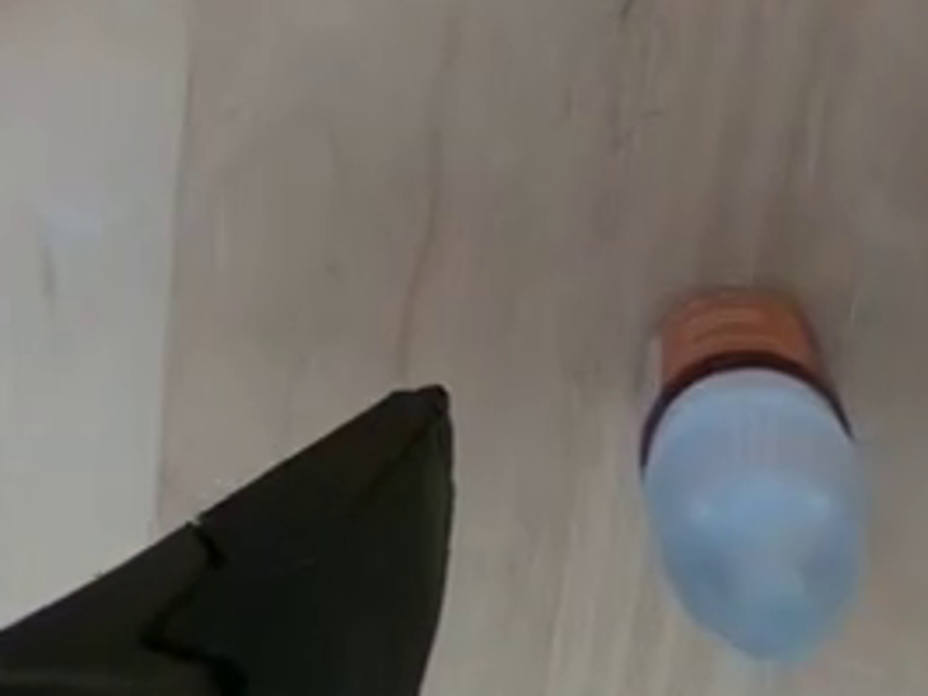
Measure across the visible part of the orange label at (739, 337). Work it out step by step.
Physical size ≈ 1.5 cm
Opposite edges: (660, 337), (810, 337)
Size in pixels = 810 - 660 = 150 px
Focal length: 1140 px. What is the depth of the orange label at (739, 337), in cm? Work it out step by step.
Distance = focal length * physical size / size in pixels = 1140 * 1.5 / 150 = 11.4 cm
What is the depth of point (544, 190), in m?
0.121
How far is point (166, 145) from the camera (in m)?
0.122
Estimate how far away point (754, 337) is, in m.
0.107
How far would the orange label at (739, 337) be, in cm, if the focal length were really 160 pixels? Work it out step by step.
Distance = focal length * physical size / size in pixels = 160 * 1.5 / 150 = 1.6 cm
